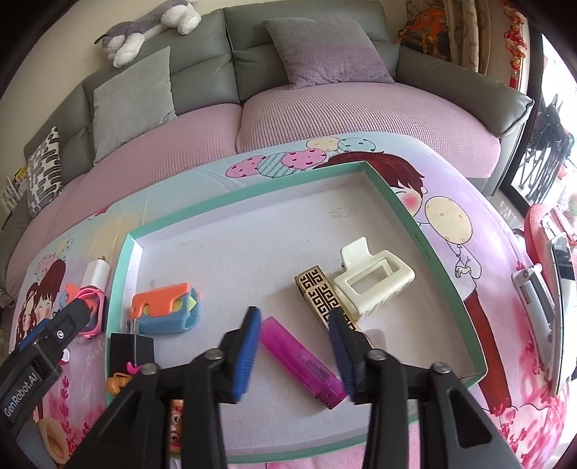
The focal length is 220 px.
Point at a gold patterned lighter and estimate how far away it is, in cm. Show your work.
Pixel: (317, 292)
Opposite edges: (315, 312), (337, 298)
Size in the image = √((337 − 315)² + (312 − 298)²) = 26 px
True size ≈ 1.9 cm
Depth = focal length × true size ÷ size in the image = 220 × 1.9 ÷ 26 = 16.1 cm
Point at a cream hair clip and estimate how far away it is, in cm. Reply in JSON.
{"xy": [371, 281], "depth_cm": 14.9}
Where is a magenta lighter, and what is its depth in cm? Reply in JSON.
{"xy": [299, 360], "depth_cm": 13.9}
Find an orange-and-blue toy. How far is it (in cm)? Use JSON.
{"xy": [164, 306], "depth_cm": 16.2}
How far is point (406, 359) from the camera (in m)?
0.133
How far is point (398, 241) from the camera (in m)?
0.189
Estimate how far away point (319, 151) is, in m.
0.300
